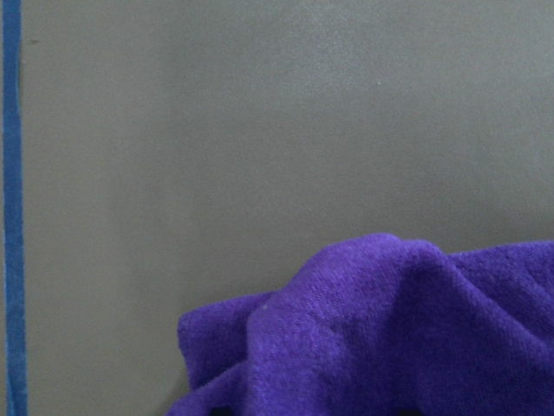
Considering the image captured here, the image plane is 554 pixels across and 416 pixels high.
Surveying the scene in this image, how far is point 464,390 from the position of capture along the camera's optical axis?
0.450 feet

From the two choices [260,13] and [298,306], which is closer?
[298,306]

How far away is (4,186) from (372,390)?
185 mm

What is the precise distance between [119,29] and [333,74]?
4.04 inches

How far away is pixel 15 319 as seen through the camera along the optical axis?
0.187 m

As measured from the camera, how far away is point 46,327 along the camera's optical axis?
186 mm

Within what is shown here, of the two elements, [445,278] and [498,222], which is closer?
[445,278]

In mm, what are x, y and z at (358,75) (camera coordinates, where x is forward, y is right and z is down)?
(178, 36, -58)

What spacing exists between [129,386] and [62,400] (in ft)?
0.107

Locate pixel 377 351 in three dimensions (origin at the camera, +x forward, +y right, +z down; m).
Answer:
(0.137, 0.034, 0.049)

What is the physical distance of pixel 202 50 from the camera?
18.6 centimetres

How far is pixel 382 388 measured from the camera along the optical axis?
0.140 meters

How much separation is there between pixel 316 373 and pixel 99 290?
110 millimetres

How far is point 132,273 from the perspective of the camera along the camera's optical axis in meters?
0.183

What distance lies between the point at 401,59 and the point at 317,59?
0.120 ft

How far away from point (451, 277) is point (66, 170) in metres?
0.170

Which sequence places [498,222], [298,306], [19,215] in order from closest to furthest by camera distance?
[298,306] → [498,222] → [19,215]

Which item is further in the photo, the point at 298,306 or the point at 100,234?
the point at 100,234

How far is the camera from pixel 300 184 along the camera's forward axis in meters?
0.178

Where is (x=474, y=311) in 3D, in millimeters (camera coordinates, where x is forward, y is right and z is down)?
(132, 65, 34)

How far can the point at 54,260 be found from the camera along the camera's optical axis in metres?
0.187

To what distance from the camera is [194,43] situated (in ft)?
0.611

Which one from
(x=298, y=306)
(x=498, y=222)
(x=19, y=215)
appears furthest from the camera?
(x=19, y=215)
